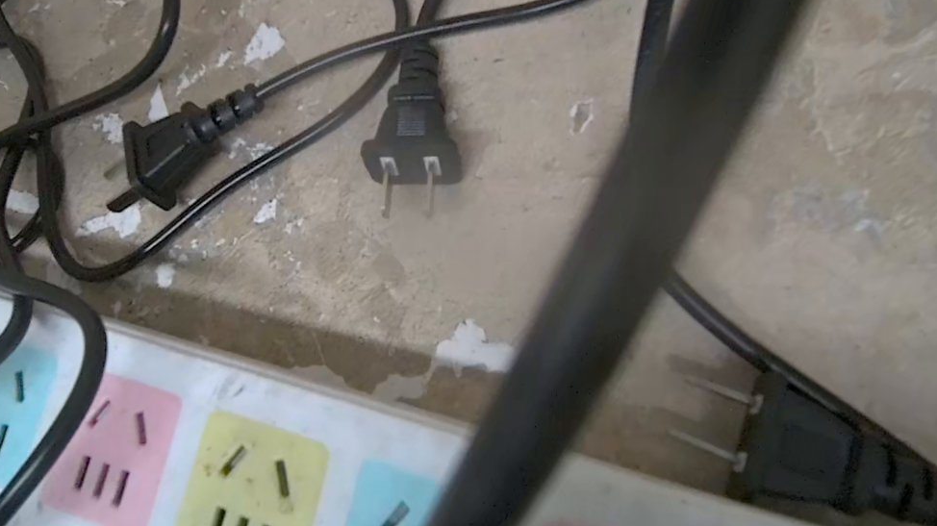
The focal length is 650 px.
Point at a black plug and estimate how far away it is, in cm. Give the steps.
Position in the image: (411, 152)
Endpoints: (364, 144), (446, 125)
Span in the image = √((446 − 364)² + (144 − 125)²) = 84 px
Physical span ≈ 2.4 cm
Depth = focal length × physical span ÷ span in the image = 650 × 2.4 ÷ 84 = 18.6 cm
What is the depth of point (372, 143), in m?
0.184
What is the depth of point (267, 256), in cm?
20.5
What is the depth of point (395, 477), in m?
0.145
